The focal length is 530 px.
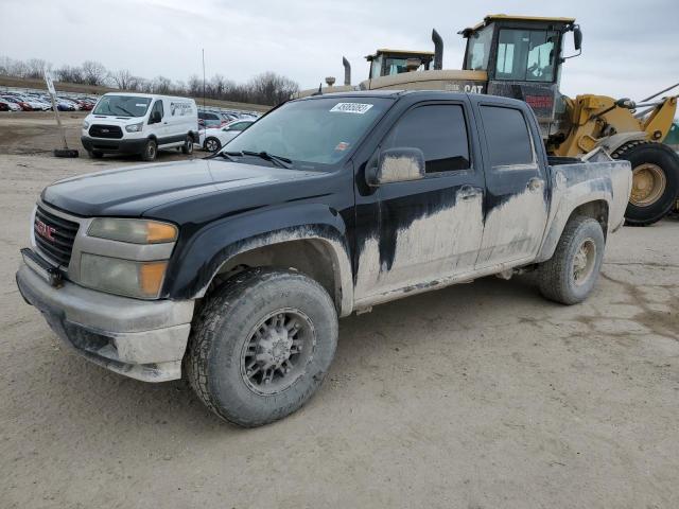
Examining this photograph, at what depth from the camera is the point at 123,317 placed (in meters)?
2.35

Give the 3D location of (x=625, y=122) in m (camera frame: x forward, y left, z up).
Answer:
(9.66, -5.25, 2.43)

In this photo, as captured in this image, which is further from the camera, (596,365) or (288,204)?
(596,365)

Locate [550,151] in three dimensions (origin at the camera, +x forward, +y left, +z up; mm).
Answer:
(10047, -4025, 1977)

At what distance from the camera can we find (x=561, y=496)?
2.32 meters

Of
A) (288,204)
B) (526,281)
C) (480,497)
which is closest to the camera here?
(480,497)

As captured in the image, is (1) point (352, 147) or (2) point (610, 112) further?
(2) point (610, 112)

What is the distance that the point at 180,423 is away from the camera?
9.31 ft

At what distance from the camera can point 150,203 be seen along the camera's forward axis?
250cm

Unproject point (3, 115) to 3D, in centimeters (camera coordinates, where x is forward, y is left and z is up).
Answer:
(3538, 2259, 939)

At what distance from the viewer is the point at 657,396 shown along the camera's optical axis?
10.5 ft

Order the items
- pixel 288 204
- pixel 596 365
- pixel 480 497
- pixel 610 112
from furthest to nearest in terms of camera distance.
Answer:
pixel 610 112 → pixel 596 365 → pixel 288 204 → pixel 480 497

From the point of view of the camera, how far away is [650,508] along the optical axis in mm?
2260

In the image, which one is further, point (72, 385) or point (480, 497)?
point (72, 385)

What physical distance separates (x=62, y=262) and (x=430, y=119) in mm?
2387

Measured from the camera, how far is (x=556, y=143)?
991cm

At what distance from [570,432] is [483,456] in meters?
0.56

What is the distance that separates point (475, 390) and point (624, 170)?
3.18 metres

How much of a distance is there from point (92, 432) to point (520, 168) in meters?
3.36

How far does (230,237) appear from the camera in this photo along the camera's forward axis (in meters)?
2.51

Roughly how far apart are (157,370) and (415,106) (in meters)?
2.24

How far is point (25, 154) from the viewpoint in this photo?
16250 mm

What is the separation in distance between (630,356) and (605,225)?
5.94ft
